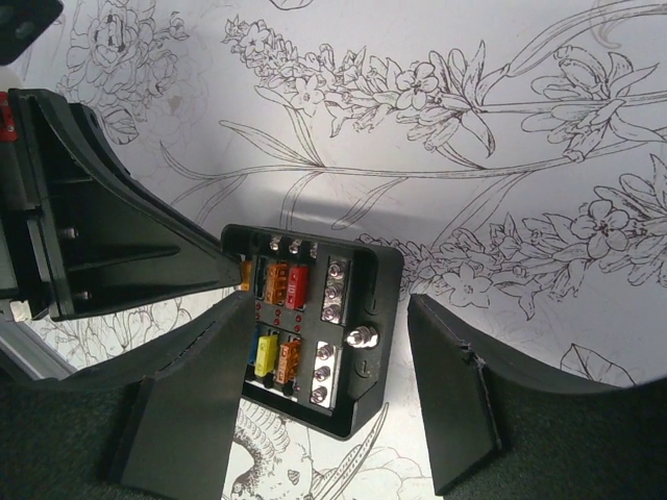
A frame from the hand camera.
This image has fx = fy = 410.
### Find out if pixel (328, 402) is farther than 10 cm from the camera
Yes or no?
Yes

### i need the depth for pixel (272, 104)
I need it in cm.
23.4 cm

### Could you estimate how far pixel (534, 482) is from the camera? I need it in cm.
6.1 cm

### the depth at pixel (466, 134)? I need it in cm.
18.2 cm

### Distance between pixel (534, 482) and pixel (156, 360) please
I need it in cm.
7.0 cm

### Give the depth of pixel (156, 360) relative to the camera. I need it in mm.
81 mm

